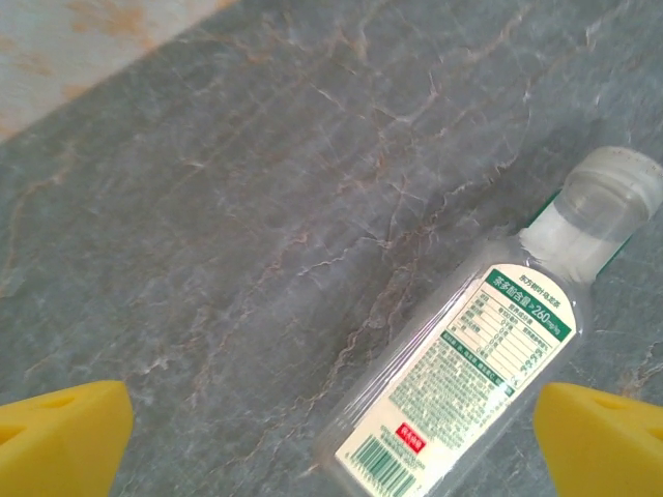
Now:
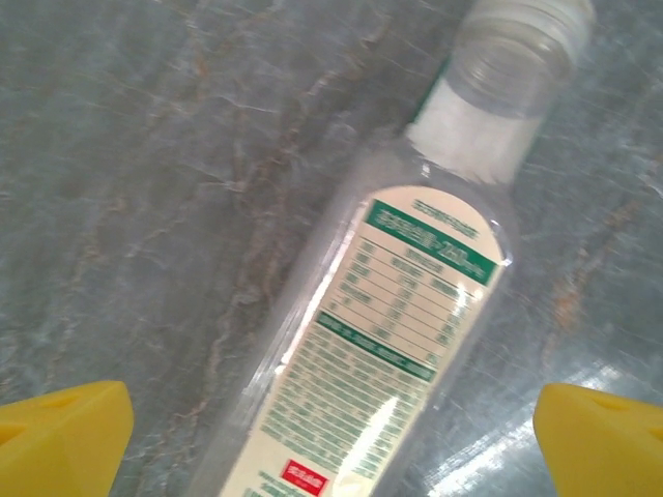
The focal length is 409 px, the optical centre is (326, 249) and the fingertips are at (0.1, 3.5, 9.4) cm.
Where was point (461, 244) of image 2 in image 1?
[548, 310]
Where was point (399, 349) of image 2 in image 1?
[493, 367]
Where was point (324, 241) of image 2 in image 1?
[452, 288]
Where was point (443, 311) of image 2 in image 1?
[528, 350]
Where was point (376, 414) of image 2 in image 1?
[469, 407]
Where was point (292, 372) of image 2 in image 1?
[417, 364]
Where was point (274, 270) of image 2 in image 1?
[398, 309]
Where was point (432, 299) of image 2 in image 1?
[521, 340]
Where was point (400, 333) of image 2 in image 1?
[495, 357]
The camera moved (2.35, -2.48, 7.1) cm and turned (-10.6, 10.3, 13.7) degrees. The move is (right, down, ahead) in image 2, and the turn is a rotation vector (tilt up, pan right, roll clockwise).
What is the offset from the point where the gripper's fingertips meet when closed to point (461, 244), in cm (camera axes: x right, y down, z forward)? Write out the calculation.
In image 1: (548, 310)
Lens distortion: small
Without the rotation = (548, 310) rotated by (10.6, -10.3, -13.7) degrees = (460, 191)
Disparity in y = 191 - 244 = -53 px
Pixels from centre = 191 - 249 = -58 px
Depth = (focal length × move down - pixels from centre × move ahead) / disparity = (409 × (-2.48) - (-58) × 7.1) / (-53) = (-1014.32 - (-411.8)) / (-53) = -602.52 / (-53) = 11.4 cm
Right of the camera = (x - centre x) × depth / focal length = (461 - 326) × 11.4 / 409 = 3.8 cm
Down from the camera = (y - centre y) × depth / focal length = (244 - 249) × 11.4 / 409 = -0.1 cm
Offset = (right, down, depth) - fingertips = (3.8, -0.1, 11.4) - (0.1, 3.5, 9.4) = (3.7, -3.6, 2.0) cm
Between the fingers? no
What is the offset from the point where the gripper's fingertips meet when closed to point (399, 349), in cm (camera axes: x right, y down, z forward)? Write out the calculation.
In image 1: (493, 367)
Lens distortion: small
Without the rotation = (493, 367) rotated by (10.6, -10.3, -13.7) degrees = (422, 254)
Disparity in y = 254 - 349 = -95 px
Pixels from centre = 254 - 249 = 5 px
Depth = (focal length × move down - pixels from centre × move ahead) / disparity = (409 × (-2.48) - 5 × 7.1) / (-95) = (-1014.32 - 35.5) / (-95) = -1049.82 / (-95) = 11.1 cm
Right of the camera = (x - centre x) × depth / focal length = (399 - 326) × 11.1 / 409 = 2.0 cm
Down from the camera = (y - centre y) × depth / focal length = (349 - 249) × 11.1 / 409 = 2.7 cm
Offset = (right, down, depth) - fingertips = (2.0, 2.7, 11.1) - (0.1, 3.5, 9.4) = (1.9, -0.8, 1.7) cm
Between the fingers? no
